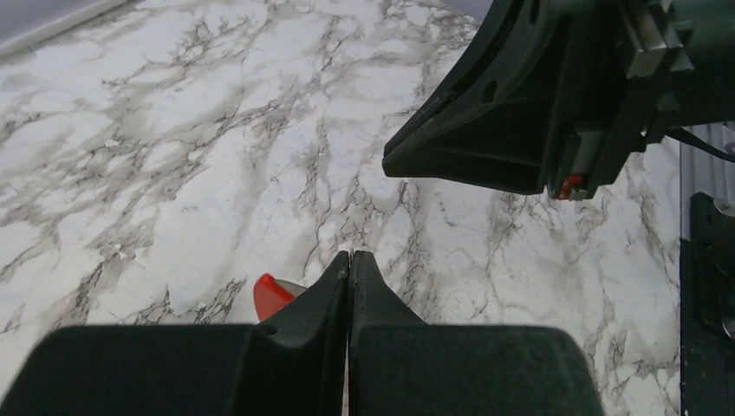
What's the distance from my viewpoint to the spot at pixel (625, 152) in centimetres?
It's roughly 13.8 centimeters from the lens.
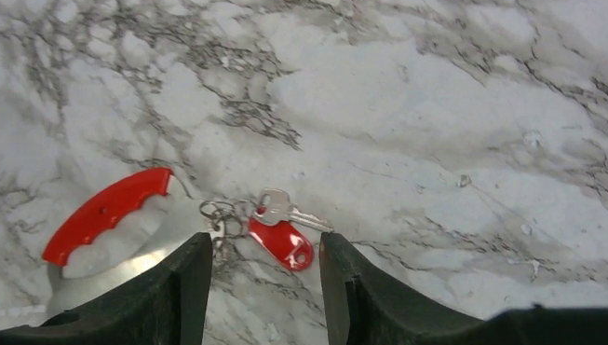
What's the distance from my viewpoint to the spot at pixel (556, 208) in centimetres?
It's roughly 22.5 centimeters from the lens.
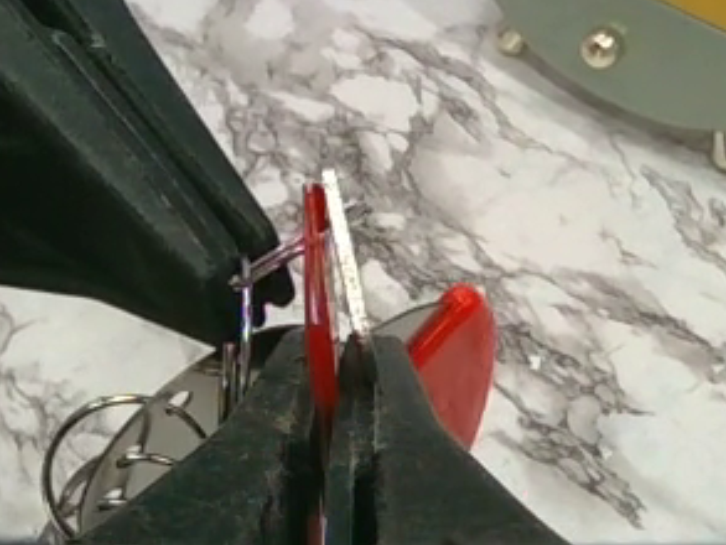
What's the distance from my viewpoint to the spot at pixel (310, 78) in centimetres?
It's roughly 64.1 centimeters from the lens.
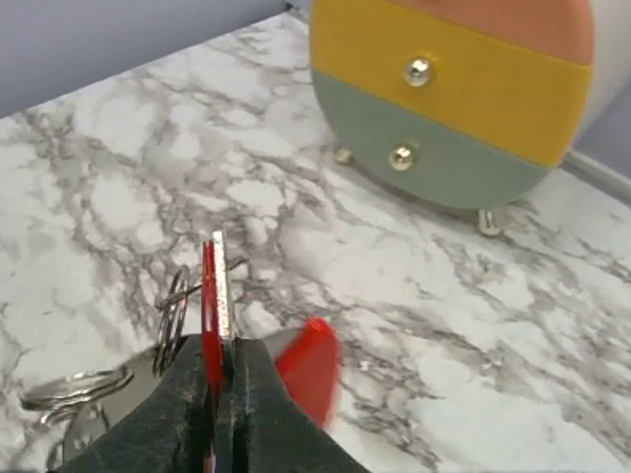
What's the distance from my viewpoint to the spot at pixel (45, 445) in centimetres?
It's roughly 43.1 centimeters from the lens.
